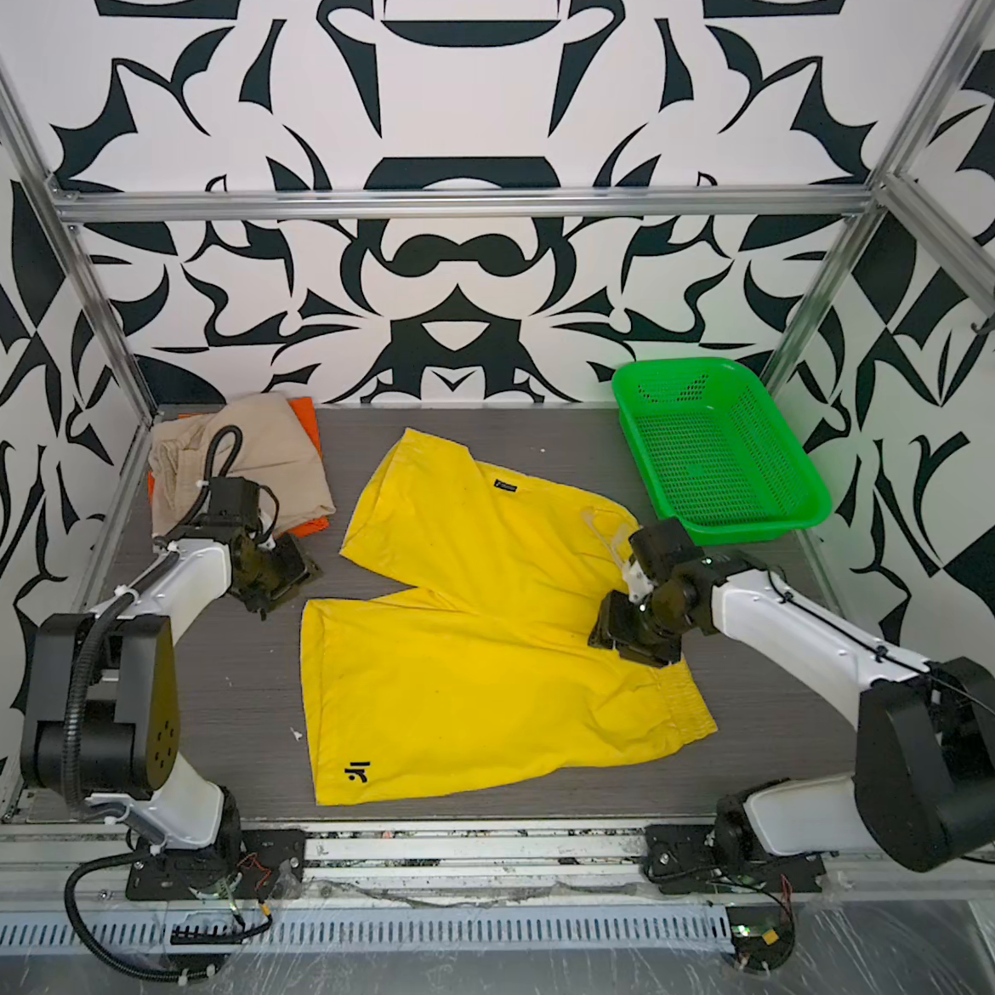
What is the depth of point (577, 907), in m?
0.727
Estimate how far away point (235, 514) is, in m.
0.757
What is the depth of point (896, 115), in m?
0.893
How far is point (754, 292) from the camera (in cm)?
110.6
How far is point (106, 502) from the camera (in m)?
1.162
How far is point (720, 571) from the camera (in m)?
0.638
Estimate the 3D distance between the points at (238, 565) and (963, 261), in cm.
93.3
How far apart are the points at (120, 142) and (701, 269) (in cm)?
90.6
